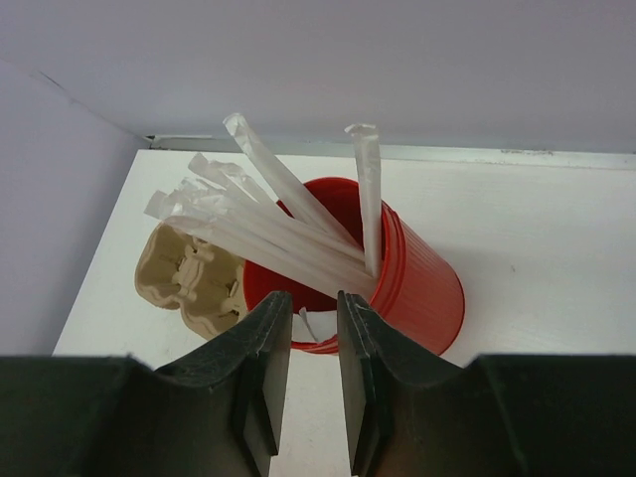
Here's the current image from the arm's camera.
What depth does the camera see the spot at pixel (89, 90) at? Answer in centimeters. 59.9 centimeters.
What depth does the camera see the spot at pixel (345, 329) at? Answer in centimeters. 12.2 centimeters.
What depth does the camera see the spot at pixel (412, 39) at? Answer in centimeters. 28.2 centimeters.
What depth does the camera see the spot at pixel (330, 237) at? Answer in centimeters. 26.5 centimeters.
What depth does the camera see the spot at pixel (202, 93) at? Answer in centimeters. 48.7 centimeters.
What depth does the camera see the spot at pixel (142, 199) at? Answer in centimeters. 66.1 centimeters.
